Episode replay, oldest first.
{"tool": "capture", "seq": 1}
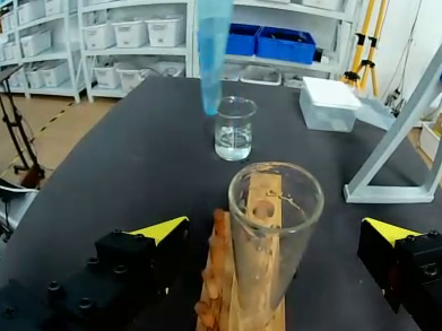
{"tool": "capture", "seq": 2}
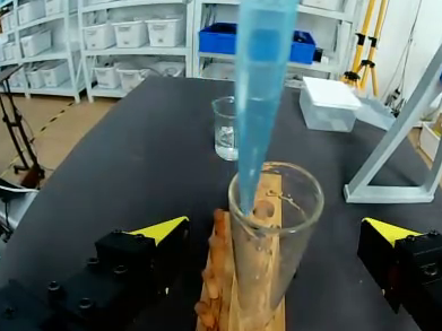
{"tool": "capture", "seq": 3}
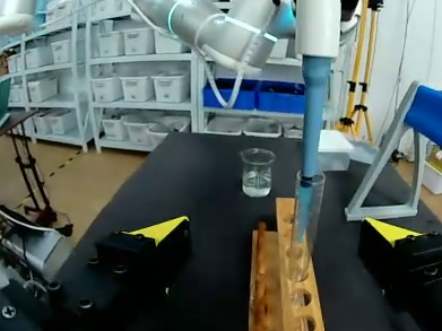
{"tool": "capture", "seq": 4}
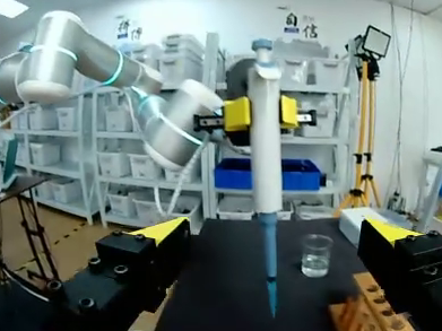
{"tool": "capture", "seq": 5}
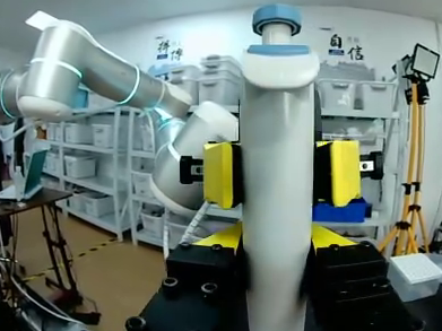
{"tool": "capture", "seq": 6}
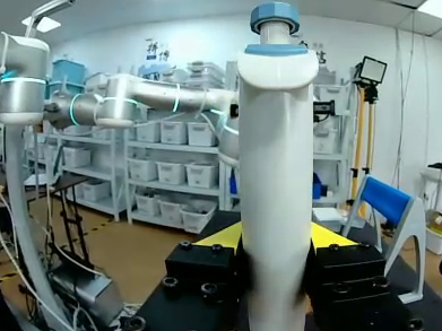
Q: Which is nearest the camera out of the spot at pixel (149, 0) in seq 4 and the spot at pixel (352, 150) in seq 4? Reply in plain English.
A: The spot at pixel (352, 150) in seq 4, by the look of it.
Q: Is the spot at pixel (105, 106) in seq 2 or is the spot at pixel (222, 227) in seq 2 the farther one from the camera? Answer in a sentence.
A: It's the spot at pixel (105, 106) in seq 2.
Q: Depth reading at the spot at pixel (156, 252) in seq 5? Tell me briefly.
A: 2.188 m or so.
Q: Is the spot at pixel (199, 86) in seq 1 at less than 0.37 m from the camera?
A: no
